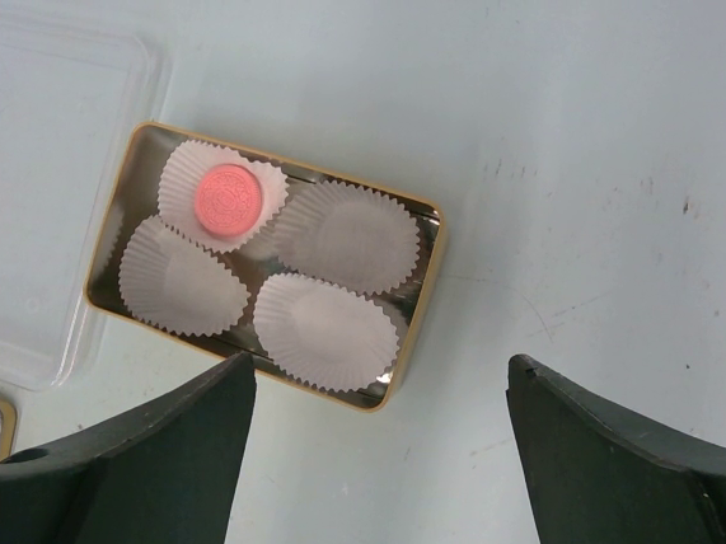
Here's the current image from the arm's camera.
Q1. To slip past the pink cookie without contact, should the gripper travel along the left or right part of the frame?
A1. Right

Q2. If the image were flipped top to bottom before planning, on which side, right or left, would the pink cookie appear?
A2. Left

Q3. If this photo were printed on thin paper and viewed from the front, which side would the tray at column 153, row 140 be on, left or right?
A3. Left

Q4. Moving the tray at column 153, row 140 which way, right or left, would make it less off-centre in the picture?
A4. Right

